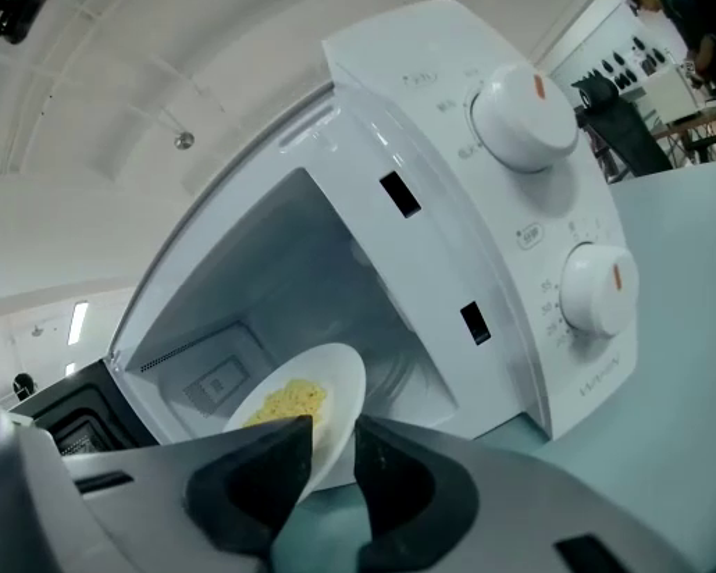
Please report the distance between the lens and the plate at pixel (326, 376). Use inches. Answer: approximately 5.5 inches
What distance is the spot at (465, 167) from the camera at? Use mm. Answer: approximately 72 millimetres
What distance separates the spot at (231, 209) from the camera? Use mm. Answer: approximately 110 millimetres
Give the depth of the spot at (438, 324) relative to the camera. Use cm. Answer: approximately 11.1 centimetres
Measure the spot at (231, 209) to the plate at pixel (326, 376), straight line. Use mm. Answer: approximately 127 millimetres
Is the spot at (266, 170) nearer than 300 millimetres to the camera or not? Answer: yes
